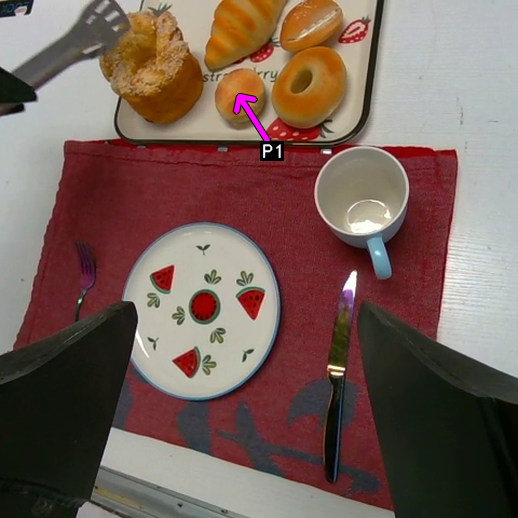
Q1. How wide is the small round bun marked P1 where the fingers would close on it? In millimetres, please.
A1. approximately 65 millimetres

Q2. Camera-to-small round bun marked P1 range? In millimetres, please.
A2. approximately 511 millimetres

